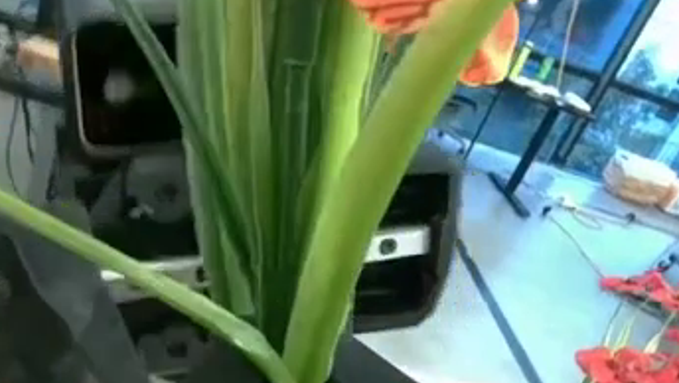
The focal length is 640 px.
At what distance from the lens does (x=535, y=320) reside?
3.099m

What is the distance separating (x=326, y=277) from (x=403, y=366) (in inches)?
93.72

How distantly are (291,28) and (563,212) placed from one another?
15.803ft

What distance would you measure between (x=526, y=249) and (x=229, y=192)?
3945 millimetres

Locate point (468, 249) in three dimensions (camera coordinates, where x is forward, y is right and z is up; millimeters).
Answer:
(3550, 670, -314)

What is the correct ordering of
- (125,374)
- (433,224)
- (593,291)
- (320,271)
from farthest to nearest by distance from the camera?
(593,291) > (433,224) > (125,374) > (320,271)

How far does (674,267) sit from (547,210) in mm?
811

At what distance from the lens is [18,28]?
4.896 ft

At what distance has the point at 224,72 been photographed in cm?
9.5

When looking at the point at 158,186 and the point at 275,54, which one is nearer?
the point at 275,54

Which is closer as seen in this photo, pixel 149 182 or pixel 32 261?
pixel 32 261

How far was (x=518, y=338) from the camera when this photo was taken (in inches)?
113.11

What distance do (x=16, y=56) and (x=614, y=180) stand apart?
173.03 inches

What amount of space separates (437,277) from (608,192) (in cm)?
506.5

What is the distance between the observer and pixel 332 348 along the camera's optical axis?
0.081 m

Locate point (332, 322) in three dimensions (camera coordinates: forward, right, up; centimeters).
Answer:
(8.0, -0.1, -1.6)

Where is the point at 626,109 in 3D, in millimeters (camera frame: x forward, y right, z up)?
(4796, 1928, 547)

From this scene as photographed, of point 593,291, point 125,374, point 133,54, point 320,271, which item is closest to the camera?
point 320,271

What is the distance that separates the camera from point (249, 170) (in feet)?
0.310

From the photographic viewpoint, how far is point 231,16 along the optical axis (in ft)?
0.307

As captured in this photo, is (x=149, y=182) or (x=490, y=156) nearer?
(x=149, y=182)

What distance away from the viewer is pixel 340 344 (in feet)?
0.299

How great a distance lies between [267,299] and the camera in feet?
0.309
